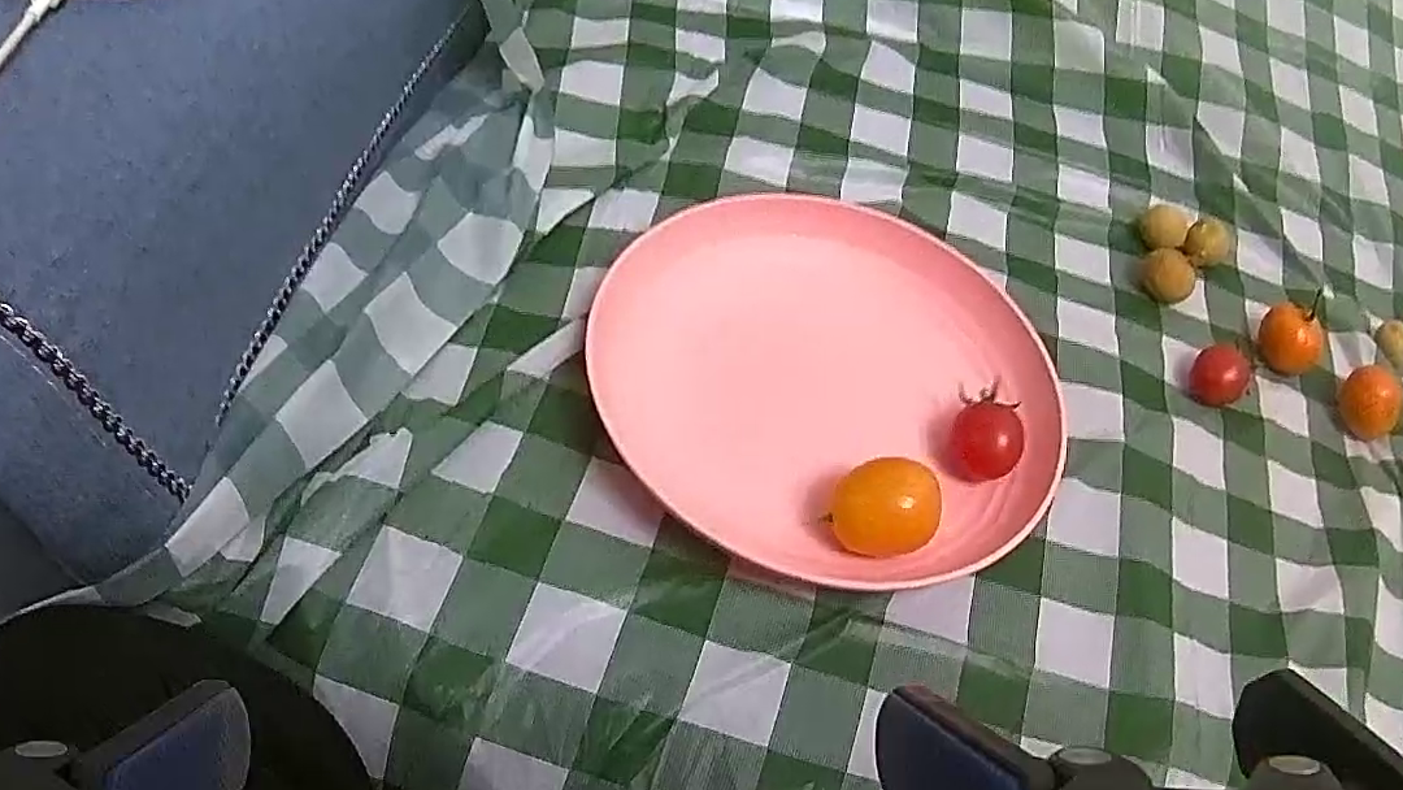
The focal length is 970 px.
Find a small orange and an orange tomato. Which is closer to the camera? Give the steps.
Small orange: at (1369, 403), depth ≈ 36.5 cm
Orange tomato: at (886, 502), depth ≈ 32.2 cm
Depths: 32.2 < 36.5
Answer: orange tomato
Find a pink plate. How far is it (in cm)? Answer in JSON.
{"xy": [771, 344], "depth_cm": 39.2}
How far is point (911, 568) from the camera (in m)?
0.327
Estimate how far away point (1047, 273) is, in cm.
43.9
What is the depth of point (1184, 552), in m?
0.341
